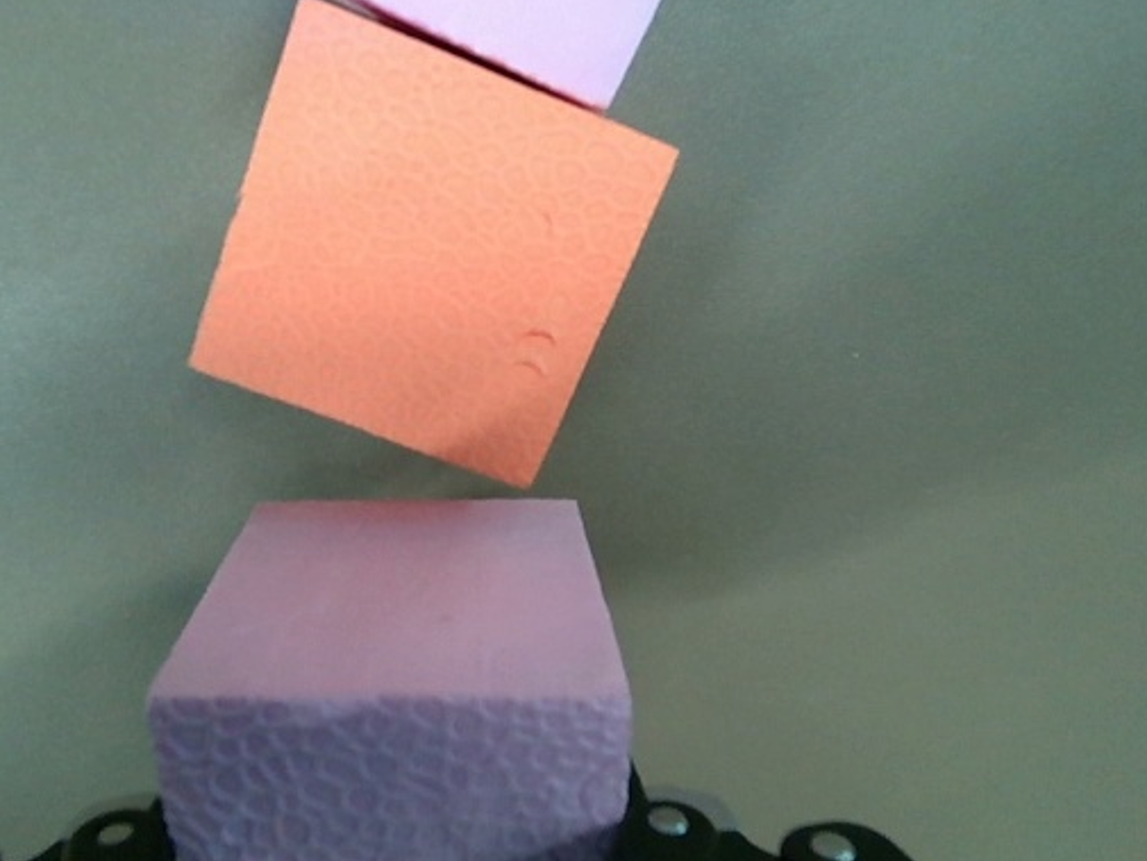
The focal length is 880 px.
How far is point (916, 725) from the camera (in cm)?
23.3
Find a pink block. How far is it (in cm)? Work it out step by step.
Location: (389, 694)
Edge pixels: (153, 730), (630, 723)
Span in pixels = √((630 - 153)² + (730 - 723)²) = 477 px
Physical span ≈ 5.9 cm
Depth = focal length × physical span / span in pixels = 880 × 5.9 / 477 = 10.9 cm
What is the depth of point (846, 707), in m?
0.232
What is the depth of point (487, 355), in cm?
14.0
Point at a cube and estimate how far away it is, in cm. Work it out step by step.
Location: (434, 237)
Edge pixels: (245, 179), (602, 320)
Span in pixels = √((602 - 245)² + (320 - 179)²) = 384 px
Physical span ≈ 5.8 cm
Depth = focal length × physical span / span in pixels = 880 × 5.8 / 384 = 13.3 cm
